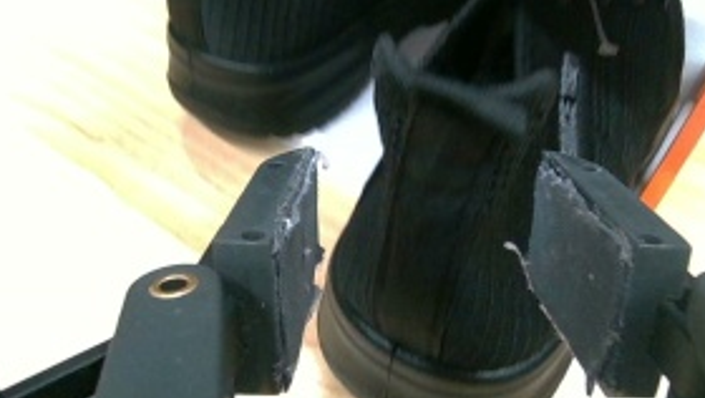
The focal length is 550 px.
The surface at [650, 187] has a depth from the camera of 20.0 centimeters.
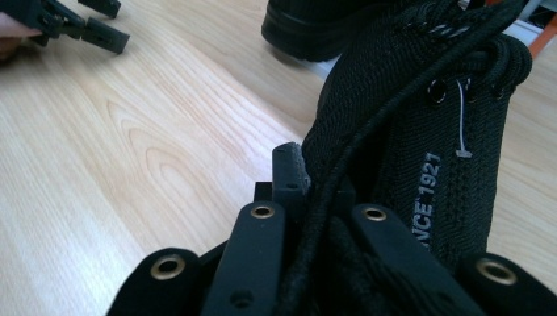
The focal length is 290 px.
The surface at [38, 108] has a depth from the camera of 26.2 centimeters.
